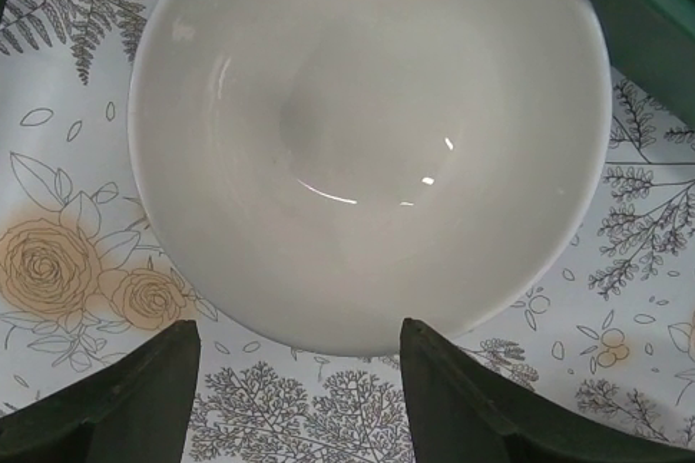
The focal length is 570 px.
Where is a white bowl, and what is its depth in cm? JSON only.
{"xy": [367, 111], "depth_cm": 19.5}
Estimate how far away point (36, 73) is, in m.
0.191
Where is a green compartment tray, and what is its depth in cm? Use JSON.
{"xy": [688, 10], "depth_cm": 10.9}
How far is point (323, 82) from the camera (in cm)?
19.0
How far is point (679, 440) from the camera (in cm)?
24.9
